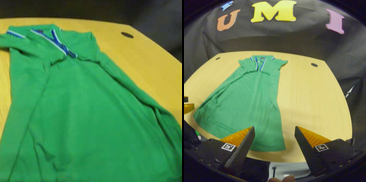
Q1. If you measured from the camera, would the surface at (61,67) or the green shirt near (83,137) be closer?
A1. the green shirt near (83,137)

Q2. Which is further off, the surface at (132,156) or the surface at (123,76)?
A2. the surface at (123,76)

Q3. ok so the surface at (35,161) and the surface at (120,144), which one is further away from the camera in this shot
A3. the surface at (120,144)

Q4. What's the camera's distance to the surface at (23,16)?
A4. 50.4 centimetres

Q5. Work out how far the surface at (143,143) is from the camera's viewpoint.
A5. 24.5 centimetres

